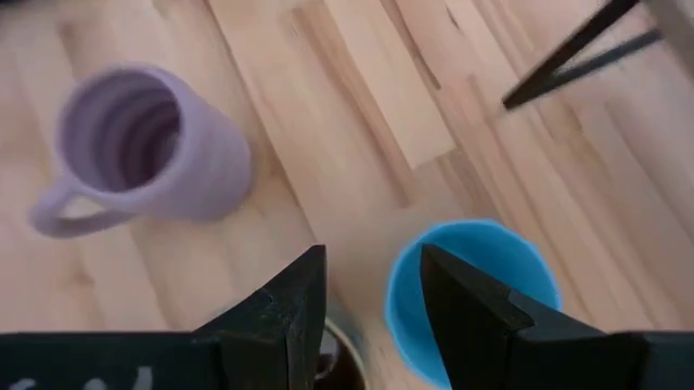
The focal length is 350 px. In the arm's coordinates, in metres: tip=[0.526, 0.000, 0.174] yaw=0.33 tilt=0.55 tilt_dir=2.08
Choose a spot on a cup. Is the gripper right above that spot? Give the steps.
Cup: pixel (153, 151)
Where the gripper would land: (381, 258)
Offset right in the picture ≈ -0.161 m
Offset up in the picture ≈ 0.075 m
Picture right, in the arm's axes = (cos(yaw), sin(yaw)) = (cos(0.33), sin(0.33)) = (0.946, 0.324)
Picture up, in the arm's axes = (-sin(yaw), cos(yaw)) = (-0.324, 0.946)
Move = offset right * picture right + offset up * picture up = -0.161 * (0.946, 0.324) + 0.075 * (-0.324, 0.946) = (-0.177, 0.019) m
Goal = tip + move = (0.526, 0.000) + (-0.177, 0.019) = (0.349, 0.019) m
Length of the move = sqrt((-0.177)^2 + 0.019^2) = 0.178 m
Lined up (within 0.02 m)? 0.178 >= 0.02, so no
